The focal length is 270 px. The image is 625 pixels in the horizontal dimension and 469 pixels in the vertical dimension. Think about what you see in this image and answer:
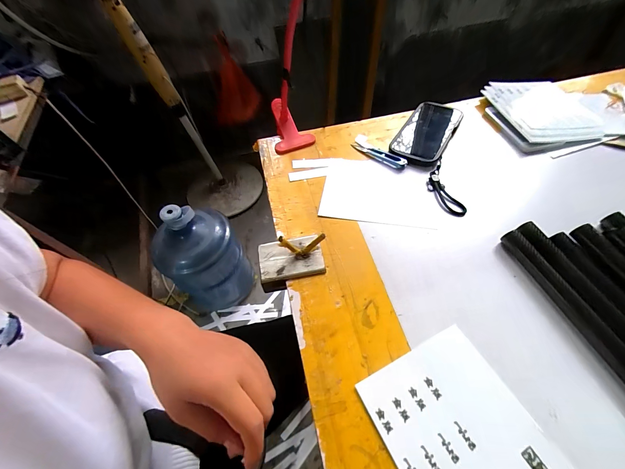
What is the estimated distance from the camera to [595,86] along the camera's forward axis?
0.547m

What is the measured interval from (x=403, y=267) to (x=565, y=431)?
198mm

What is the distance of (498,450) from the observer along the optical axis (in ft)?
0.759

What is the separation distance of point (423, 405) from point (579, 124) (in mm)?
578

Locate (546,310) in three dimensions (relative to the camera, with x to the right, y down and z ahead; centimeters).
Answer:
(25.8, 8.4, 29.6)

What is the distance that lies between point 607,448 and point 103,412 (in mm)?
429

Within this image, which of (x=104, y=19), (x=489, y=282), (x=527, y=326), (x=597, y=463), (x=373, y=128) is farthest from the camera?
(x=104, y=19)

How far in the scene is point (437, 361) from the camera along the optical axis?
0.272 meters

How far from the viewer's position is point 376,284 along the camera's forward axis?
32.3cm

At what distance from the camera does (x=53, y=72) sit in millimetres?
732

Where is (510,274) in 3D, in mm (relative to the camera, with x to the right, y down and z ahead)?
(238, 48, 321)

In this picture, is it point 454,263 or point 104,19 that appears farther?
point 104,19

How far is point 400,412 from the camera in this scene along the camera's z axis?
24.9 centimetres

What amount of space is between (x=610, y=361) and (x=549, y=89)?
0.507 meters

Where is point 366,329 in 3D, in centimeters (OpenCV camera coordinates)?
(5.9, 10.5, 29.4)

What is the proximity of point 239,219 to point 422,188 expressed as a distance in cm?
103.0

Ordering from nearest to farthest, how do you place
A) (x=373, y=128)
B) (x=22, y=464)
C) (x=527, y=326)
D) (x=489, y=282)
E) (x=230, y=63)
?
(x=22, y=464)
(x=527, y=326)
(x=489, y=282)
(x=373, y=128)
(x=230, y=63)

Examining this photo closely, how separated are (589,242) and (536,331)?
5.10 inches

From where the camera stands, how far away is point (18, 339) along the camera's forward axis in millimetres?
191

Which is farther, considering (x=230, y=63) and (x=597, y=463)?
(x=230, y=63)

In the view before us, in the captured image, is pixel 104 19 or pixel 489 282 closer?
pixel 489 282

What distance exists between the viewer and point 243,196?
1315 millimetres

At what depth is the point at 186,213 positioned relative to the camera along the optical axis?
77.2 centimetres
